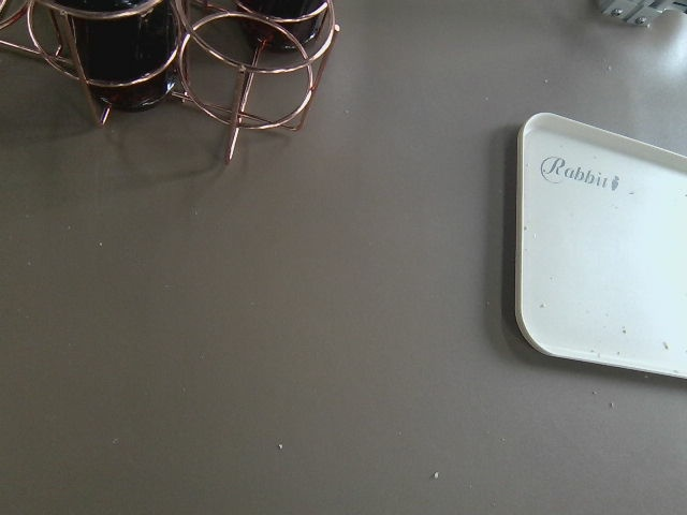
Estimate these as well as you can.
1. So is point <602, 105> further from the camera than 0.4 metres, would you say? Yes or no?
yes
